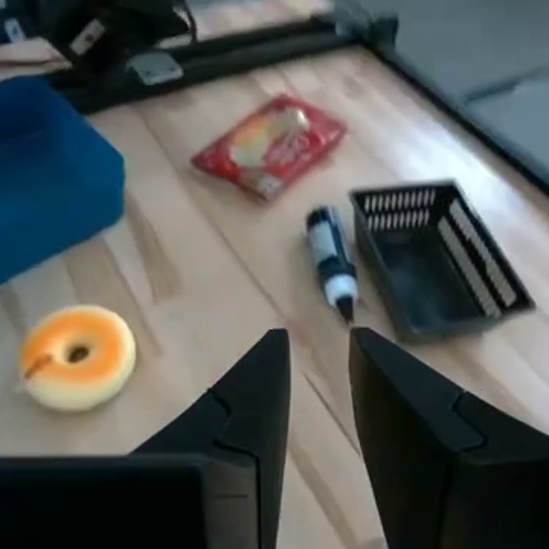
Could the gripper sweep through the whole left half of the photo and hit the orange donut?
Yes
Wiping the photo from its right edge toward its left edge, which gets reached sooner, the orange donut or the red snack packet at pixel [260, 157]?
The red snack packet
